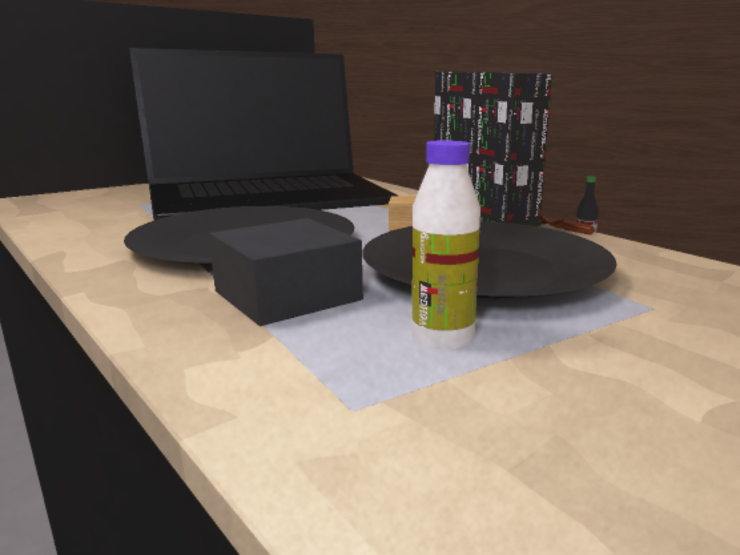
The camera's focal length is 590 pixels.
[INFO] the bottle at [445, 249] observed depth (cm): 40.4
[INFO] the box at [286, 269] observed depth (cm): 47.5
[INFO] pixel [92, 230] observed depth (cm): 76.5
